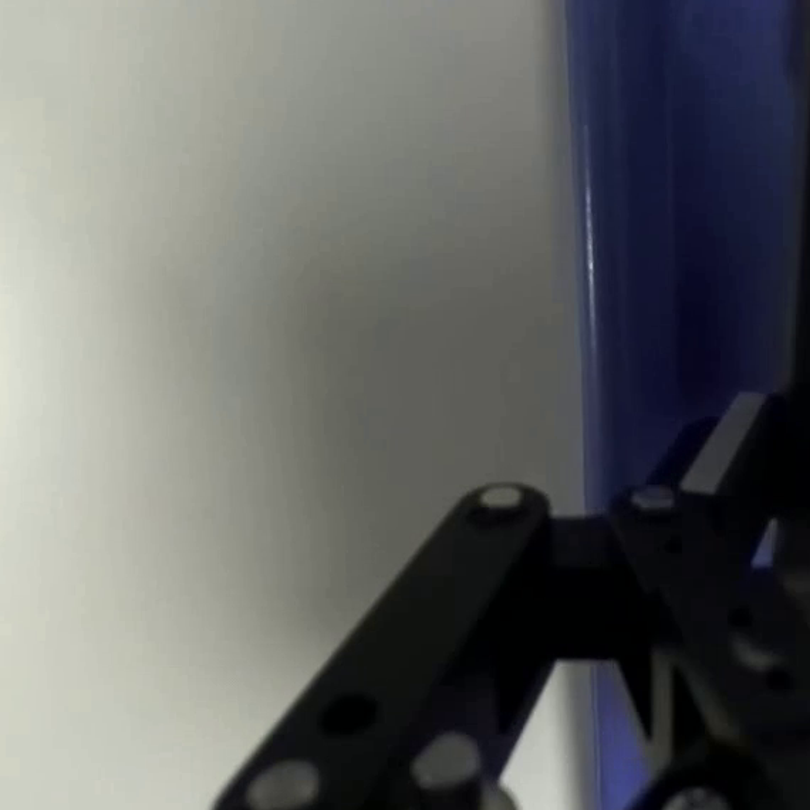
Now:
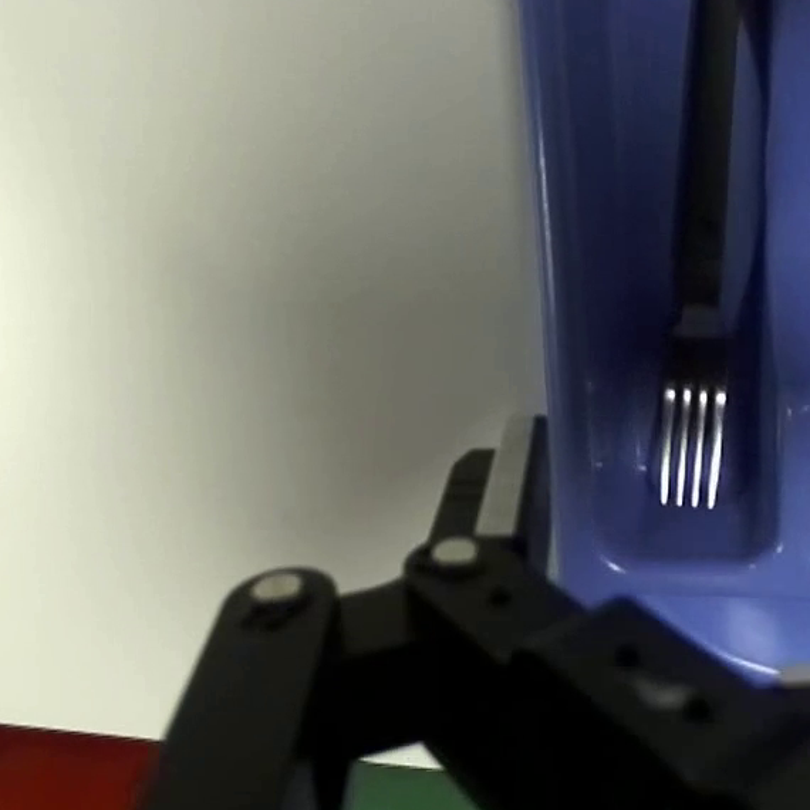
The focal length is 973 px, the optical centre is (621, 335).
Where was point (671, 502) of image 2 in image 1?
hidden
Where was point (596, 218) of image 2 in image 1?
[646, 320]
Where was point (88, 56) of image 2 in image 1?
[94, 131]
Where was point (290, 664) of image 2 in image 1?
on the gripper
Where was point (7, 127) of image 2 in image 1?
[5, 204]
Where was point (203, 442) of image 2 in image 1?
[205, 545]
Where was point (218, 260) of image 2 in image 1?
[227, 352]
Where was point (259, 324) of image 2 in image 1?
[270, 421]
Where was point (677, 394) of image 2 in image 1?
hidden
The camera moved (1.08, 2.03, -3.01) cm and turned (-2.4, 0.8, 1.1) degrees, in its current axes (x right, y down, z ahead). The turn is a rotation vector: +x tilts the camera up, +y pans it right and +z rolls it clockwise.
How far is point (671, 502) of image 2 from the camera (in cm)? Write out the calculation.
Match in image 1: hidden, so can't triangulate
Estimated depth ≈ 33.2 cm
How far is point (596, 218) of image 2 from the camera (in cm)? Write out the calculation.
Match in image 1: (646, 320)
Lens distortion: small
With the camera's turn undone = (646, 320) rotated by (2.4, -0.8, -1.1) degrees = (632, 279)
Shift in y = 279 - 218 = 61 px
Pixels from centre = 279 - 335 = -56 px
Depth = (focal length × move down - pixels from centre × move ahead) / shift = (973 × 2.03 - (-56) × (-3.01)) / 61 = (1975.19 - 168.56) / 61 = 1806.63 / 61 = 29.6 cm
